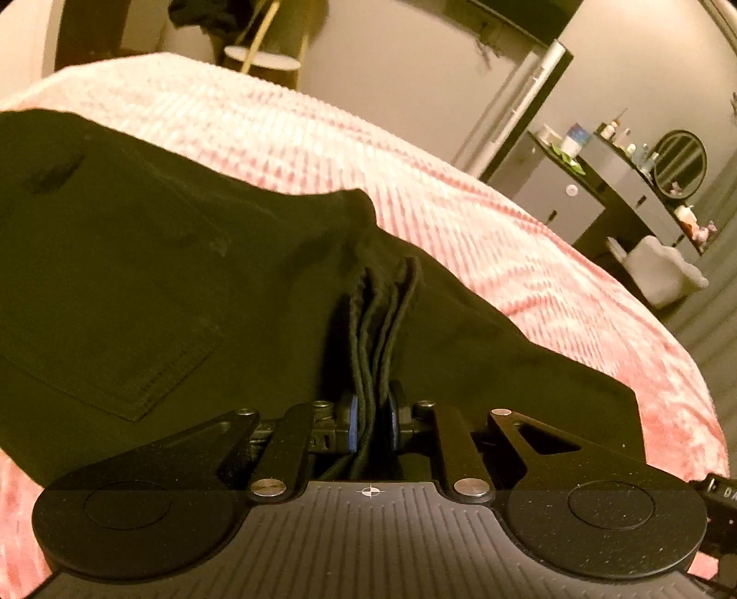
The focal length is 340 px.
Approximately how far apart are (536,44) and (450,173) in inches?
55.88

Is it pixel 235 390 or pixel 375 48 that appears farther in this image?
pixel 375 48

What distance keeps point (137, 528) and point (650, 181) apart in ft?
6.75

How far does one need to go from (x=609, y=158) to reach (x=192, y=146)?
5.410 feet

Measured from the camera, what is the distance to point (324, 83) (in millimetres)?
1541

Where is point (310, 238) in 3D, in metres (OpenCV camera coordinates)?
(-0.037, -0.044, 0.222)

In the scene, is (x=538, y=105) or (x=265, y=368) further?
(x=538, y=105)

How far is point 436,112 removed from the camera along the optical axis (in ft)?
5.15

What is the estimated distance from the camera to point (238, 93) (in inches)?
14.96

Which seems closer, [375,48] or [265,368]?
[265,368]

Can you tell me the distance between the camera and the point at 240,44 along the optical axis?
4.034ft

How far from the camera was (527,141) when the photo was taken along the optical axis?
1.36m

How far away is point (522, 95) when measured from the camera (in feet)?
4.04

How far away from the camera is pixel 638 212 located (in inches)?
47.78

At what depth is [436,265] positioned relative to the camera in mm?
276

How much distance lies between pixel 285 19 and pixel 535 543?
1.95m

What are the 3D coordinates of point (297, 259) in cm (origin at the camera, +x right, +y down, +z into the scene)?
(-4.3, -2.8, 21.1)

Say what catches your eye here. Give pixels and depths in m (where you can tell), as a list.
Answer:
- pink ribbed bedspread (322, 147): 0.367 m
- round mirror (677, 158)
